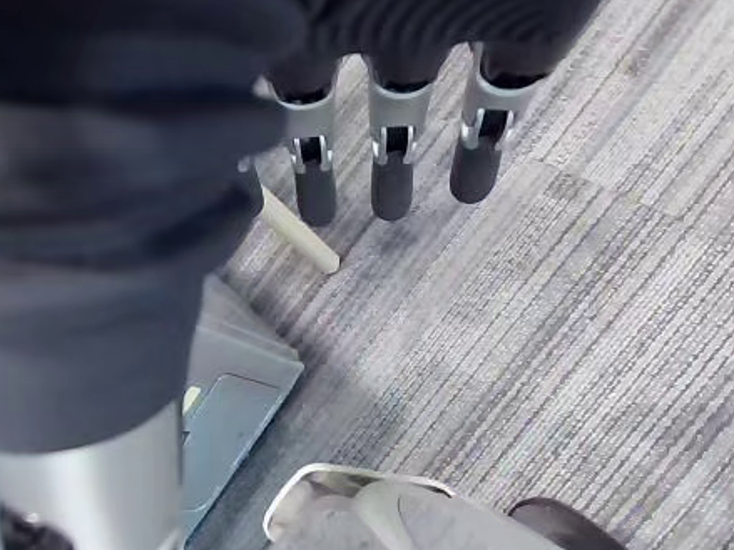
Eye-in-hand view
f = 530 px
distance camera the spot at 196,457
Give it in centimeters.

44.5

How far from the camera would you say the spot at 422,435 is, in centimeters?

46.0

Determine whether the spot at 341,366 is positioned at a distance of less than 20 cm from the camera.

no

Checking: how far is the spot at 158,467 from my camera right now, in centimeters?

6.8

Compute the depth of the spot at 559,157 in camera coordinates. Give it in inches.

20.2

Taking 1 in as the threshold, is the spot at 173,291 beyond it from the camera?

yes

